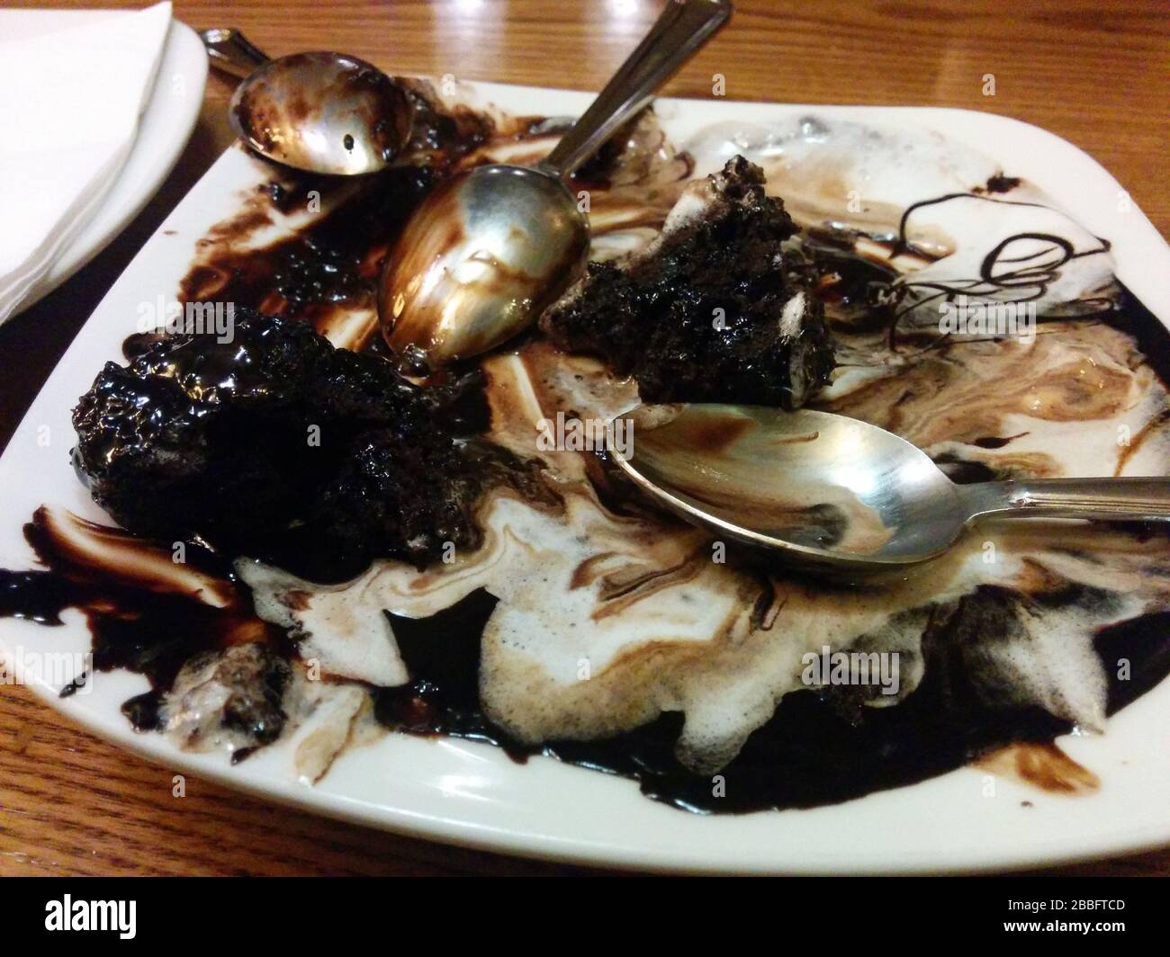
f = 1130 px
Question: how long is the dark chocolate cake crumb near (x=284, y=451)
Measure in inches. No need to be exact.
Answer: roughly 3 inches

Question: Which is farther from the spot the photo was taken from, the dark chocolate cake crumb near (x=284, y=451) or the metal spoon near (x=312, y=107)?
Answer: the metal spoon

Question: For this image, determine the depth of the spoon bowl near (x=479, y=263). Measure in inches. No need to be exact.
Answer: roughly 10 inches

